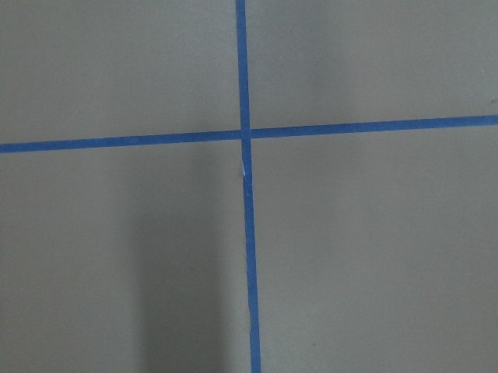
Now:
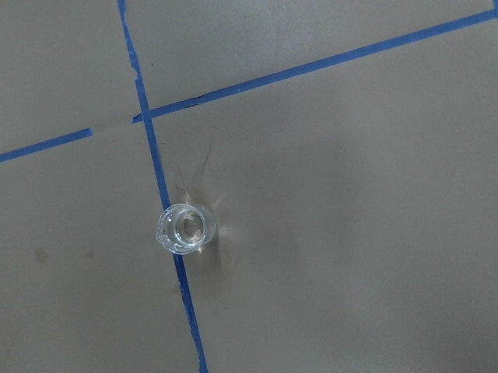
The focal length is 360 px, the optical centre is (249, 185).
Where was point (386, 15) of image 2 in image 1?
[142, 110]
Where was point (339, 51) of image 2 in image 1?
[90, 136]
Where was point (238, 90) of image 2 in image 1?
out of view
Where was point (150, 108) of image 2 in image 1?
out of view
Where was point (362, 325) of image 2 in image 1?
out of view
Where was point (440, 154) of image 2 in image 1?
[158, 261]
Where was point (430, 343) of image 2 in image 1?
out of view
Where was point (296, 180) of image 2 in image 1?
[18, 256]
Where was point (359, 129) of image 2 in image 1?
[89, 218]
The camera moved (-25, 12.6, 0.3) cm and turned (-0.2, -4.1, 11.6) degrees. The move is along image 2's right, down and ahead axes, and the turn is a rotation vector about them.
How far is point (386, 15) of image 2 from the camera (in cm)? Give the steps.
Match in image 1: (142, 110)
Lens distortion: small
With the camera's turn undone = (142, 110) rotated by (0.2, 4.1, -11.6) degrees = (157, 130)
Parallax in x = 157 - 386 = -229 px
Pixels from centre = 157 - 249 = -92 px
Depth = (focal length * move right - pixels from centre * move ahead) / parallax = (360 * (-25) - (-92) * 0.3) / (-229) = (-9000 - (-27.6)) / (-229) = -8972.4 / (-229) = 39.2 cm
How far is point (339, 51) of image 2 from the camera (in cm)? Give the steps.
Match in image 1: (90, 136)
Lens distortion: small
With the camera's turn undone = (90, 136) rotated by (0.2, 4.1, -11.6) degrees = (113, 166)
Parallax in x = 113 - 339 = -226 px
Pixels from centre = 113 - 249 = -136 px
Depth = (focal length * move right - pixels from centre * move ahead) / parallax = (360 * (-25) - (-136) * 0.3) / (-226) = (-9000 - (-40.8)) / (-226) = -8959.2 / (-226) = 39.6 cm
